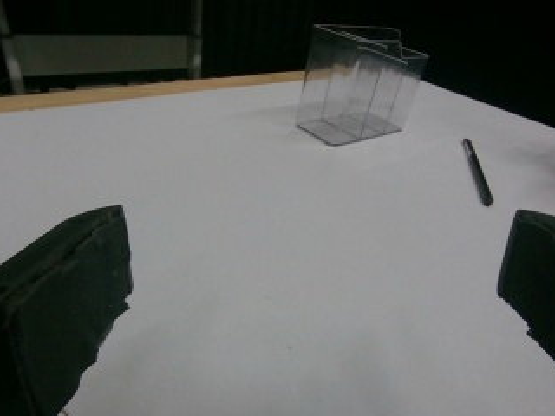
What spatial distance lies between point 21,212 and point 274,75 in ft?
1.63

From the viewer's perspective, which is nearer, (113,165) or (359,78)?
(113,165)

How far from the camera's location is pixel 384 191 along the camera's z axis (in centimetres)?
31.7

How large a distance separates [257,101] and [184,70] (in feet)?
4.91

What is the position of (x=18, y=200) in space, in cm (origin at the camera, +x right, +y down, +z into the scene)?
(-16.4, -0.5, 23.7)

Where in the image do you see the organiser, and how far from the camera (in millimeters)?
(358,84), 351 millimeters

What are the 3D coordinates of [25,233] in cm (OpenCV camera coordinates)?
(-14.4, 1.4, 21.4)

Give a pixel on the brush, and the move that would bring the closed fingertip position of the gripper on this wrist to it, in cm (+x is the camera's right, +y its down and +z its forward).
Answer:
(477, 172), offset (18.7, -4.3, 25.4)

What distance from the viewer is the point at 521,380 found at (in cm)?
18.0

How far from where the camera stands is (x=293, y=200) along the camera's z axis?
0.28m

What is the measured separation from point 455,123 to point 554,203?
18.7 centimetres

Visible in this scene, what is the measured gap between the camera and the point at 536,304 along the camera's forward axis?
0.08 m

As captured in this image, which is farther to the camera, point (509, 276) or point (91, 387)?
point (91, 387)

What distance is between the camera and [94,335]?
71 millimetres

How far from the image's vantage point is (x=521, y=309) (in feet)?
0.28

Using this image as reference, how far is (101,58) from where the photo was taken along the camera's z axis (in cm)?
154.9

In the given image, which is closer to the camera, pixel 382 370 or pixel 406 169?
pixel 382 370

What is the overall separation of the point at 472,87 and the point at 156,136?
705 millimetres

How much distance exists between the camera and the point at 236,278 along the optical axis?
21.0 centimetres
